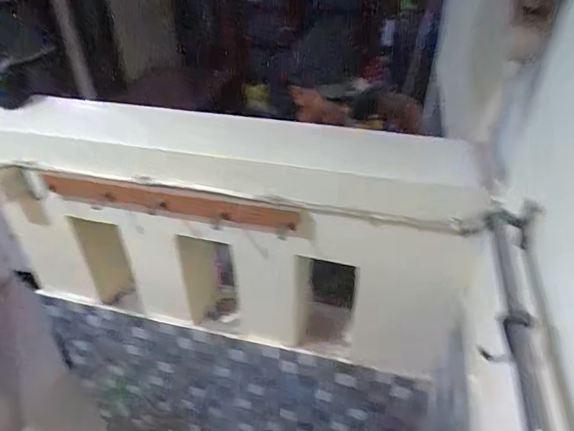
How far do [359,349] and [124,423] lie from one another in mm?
920

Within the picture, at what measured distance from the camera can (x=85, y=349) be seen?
1.144 metres

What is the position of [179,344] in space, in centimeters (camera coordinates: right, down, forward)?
(-25.6, 30.8, 100.6)

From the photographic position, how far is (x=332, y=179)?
24.54 inches

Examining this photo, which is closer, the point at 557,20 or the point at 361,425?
the point at 557,20

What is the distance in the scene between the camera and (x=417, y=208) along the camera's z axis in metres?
0.638

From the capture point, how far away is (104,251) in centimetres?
88.5

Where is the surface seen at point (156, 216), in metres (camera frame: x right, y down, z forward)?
(-0.238, 0.002, 0.767)

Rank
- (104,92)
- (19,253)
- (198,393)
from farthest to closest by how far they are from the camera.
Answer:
(19,253)
(198,393)
(104,92)

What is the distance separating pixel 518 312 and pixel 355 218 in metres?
0.348

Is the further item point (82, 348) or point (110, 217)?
point (82, 348)

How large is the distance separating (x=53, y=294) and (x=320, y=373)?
26.20 inches

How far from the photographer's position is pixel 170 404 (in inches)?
47.84

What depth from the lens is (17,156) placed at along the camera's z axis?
80.6 centimetres

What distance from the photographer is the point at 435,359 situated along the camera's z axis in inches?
34.45

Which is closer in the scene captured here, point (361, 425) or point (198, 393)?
point (361, 425)

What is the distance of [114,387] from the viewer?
4.107 ft

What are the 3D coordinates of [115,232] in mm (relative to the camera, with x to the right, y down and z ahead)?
(-339, 34, 837)

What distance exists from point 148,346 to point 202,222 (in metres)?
0.470

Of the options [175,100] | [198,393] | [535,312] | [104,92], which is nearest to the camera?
[535,312]

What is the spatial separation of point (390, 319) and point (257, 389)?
15.88 inches

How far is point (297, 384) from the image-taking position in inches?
38.63

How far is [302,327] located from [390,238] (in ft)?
1.208
